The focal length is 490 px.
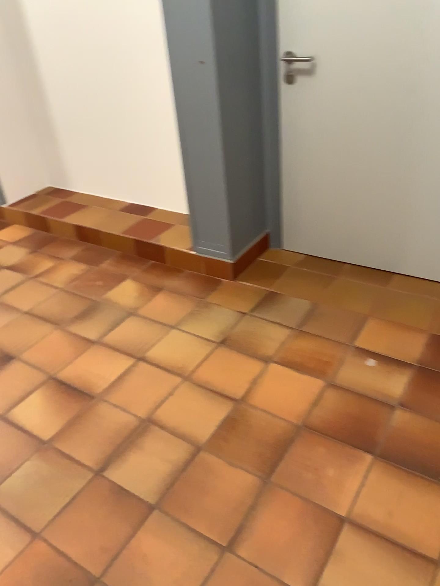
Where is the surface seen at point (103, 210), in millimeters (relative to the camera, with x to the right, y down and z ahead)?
(-754, -495, 3176)

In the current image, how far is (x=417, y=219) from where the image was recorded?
2.25 meters

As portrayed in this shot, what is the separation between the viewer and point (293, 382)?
1.89 meters

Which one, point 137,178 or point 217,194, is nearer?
point 217,194

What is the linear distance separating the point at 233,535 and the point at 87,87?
2622 mm

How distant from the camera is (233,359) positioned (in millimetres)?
2027

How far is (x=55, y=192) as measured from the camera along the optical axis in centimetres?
354

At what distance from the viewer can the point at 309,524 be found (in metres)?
1.39

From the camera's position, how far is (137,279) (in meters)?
2.63

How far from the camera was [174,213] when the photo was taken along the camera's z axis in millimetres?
3016

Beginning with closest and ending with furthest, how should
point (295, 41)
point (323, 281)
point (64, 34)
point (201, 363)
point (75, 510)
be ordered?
point (75, 510) < point (201, 363) < point (295, 41) < point (323, 281) < point (64, 34)

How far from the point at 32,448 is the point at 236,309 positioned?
1069mm

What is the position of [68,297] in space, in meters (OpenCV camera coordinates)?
(-0.78, 0.06, 2.54)

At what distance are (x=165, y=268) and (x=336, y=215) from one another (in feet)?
3.15

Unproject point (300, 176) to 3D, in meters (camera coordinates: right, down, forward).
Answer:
(0.41, -0.56, 2.49)

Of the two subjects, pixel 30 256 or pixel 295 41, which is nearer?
pixel 295 41

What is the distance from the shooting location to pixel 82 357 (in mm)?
2117

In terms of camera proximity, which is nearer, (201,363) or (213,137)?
(201,363)

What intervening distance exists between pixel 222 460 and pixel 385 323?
3.25 feet

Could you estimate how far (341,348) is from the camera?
2.03m

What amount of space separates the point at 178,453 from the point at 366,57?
1.74m

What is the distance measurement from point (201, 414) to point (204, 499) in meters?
0.35

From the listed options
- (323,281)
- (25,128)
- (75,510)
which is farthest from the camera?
(25,128)
